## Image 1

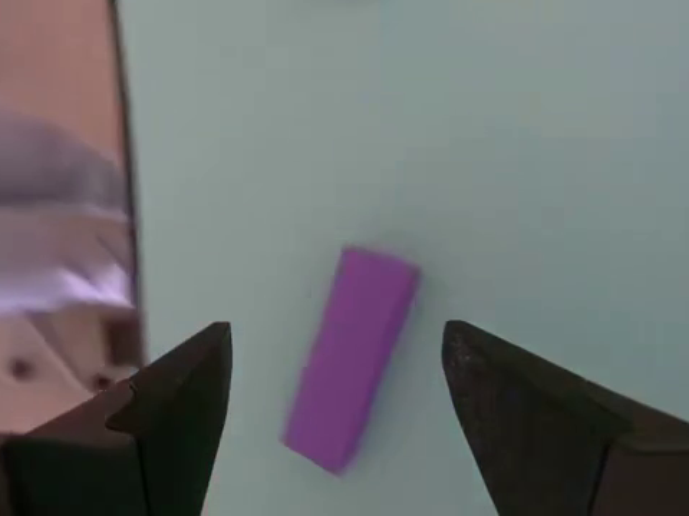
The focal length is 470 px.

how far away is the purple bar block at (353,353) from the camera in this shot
The depth is 16 centimetres.
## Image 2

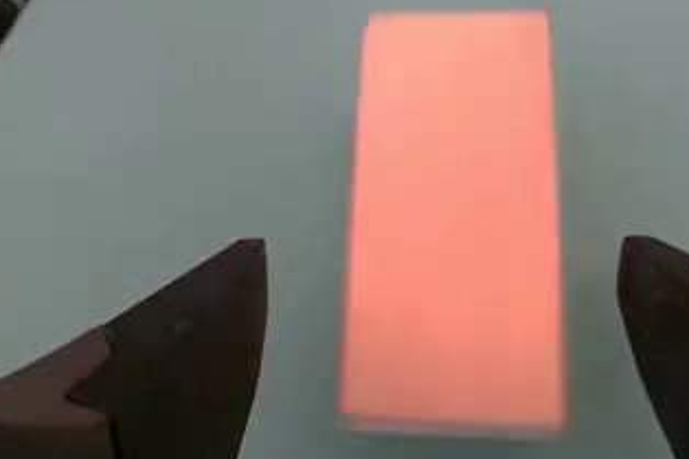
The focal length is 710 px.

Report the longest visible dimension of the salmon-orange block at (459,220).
Around 7 centimetres long.
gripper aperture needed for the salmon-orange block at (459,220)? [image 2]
I'd estimate 3 centimetres.
